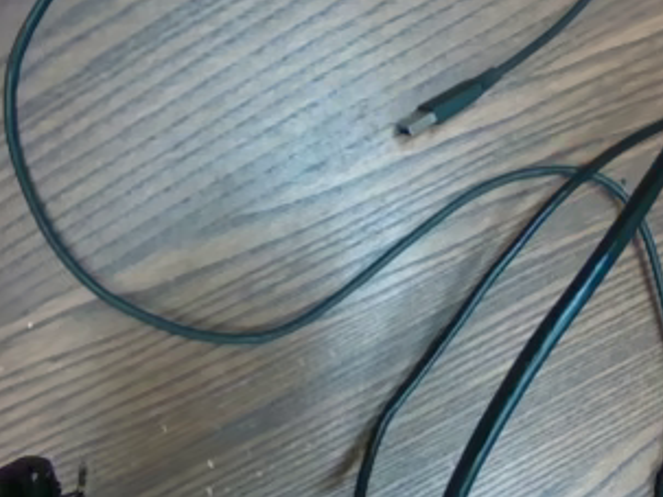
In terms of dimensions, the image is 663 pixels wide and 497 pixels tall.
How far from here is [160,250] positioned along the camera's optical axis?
0.29m

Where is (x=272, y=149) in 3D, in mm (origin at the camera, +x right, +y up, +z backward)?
(-23, 40, -293)

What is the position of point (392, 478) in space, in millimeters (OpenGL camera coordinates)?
(26, -95, -293)

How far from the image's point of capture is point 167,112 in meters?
0.29

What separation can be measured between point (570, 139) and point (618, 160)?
0.02 m

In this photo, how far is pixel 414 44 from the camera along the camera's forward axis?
29.7 centimetres

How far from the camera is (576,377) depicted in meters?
0.30

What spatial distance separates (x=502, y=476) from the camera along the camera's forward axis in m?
0.30

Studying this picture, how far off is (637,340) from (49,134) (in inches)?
10.15

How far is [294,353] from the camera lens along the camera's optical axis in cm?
29.2

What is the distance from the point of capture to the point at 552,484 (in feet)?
0.97

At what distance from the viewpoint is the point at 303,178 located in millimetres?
293

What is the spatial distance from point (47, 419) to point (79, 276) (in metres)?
0.06

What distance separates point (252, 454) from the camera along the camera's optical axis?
0.29 meters

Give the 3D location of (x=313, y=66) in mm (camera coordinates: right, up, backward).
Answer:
(-6, 75, -295)

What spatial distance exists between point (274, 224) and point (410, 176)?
0.194 feet

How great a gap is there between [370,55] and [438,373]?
13.5cm

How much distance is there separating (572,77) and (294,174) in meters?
0.13
